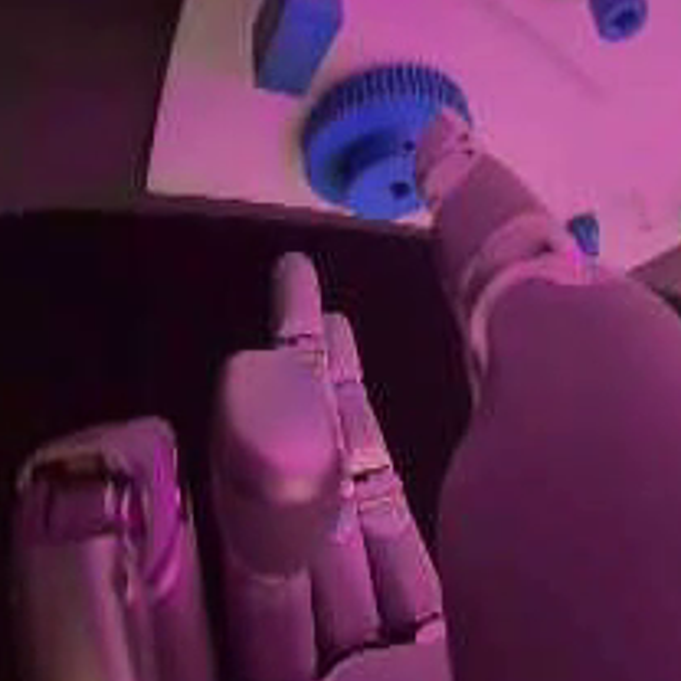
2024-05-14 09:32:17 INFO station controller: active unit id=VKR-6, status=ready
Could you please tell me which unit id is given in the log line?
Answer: The unit id in the log line is VKR-6.
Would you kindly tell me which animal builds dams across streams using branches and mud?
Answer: Beavers build dams across streams using branches and mud.
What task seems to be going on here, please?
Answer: Handling blue parts, perhaps picking one up.
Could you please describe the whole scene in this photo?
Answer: A robotic hand with jointed fingers reaches toward a pale tabletop under pinkish-purple light. Several blue parts rest on the table, including a round toothed one, and the area below the table's edge is very dark.
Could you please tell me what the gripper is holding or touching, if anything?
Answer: It seems to be touching the blue gear.
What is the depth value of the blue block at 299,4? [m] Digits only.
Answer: 0.079
